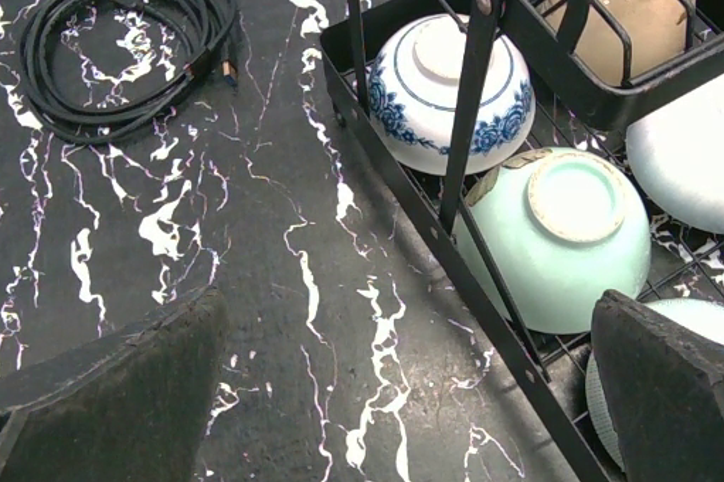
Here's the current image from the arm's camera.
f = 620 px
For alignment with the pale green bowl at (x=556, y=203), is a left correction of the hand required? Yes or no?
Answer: no
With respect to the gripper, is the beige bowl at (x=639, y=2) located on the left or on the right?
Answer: right
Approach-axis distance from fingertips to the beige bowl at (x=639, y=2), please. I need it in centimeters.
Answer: 27.7
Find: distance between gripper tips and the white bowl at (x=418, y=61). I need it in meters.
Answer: 0.253
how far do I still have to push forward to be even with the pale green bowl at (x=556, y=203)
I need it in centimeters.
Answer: 13.8
